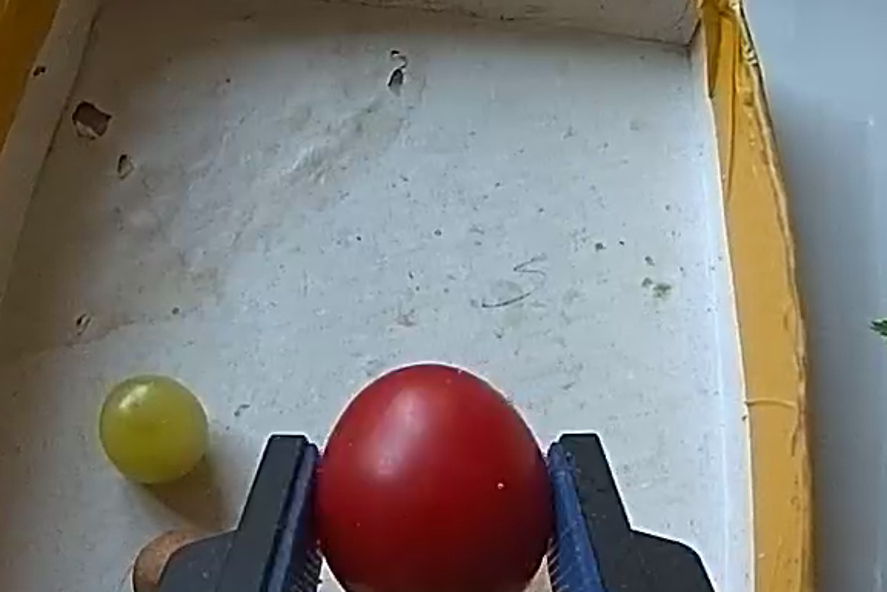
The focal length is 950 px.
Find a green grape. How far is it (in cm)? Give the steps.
Position in the image: (156, 428)
Edge pixels: (135, 377), (169, 481)
Span in the image = sqrt((169 - 135)^2 + (481 - 377)^2) = 109 px
True span ≈ 2.3 cm
Depth = focal length * true span / span in the image = 950 * 2.3 / 109 = 20.0 cm
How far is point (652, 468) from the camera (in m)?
0.212
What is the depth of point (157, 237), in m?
0.231
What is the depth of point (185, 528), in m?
0.197
